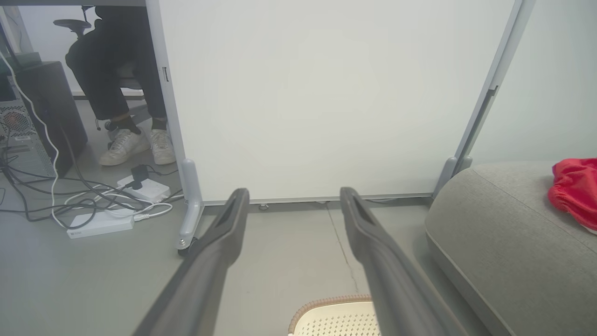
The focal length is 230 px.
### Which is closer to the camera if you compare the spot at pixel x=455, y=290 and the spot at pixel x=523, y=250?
The spot at pixel x=523, y=250, I think.

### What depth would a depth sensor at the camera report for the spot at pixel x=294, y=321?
Depth: 39.5 cm.

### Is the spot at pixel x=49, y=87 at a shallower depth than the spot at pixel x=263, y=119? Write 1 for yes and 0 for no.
0

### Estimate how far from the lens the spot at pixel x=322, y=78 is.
I'd estimate 64.5 cm.

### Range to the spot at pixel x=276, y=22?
That's 55.7 cm.

